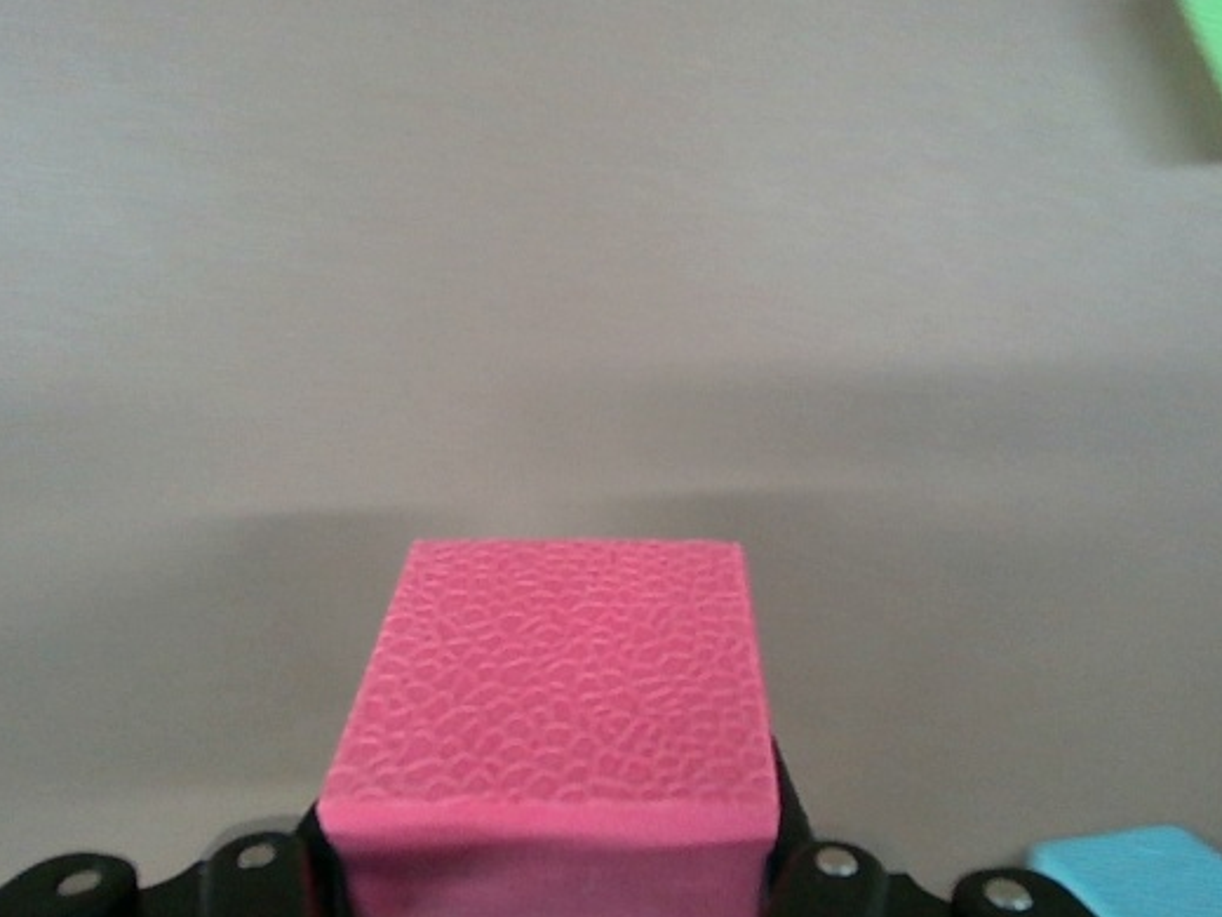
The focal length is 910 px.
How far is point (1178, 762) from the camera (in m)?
0.34
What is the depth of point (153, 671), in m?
0.27
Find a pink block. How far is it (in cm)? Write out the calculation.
Location: (551, 800)
Edges: (327, 775), (774, 775)
Apparent size = 774 - 327 = 447 px
Actual size ≈ 5.6 cm
Depth = focal length × actual size / apparent size = 910 × 5.6 / 447 = 11.4 cm
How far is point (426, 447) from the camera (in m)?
0.27
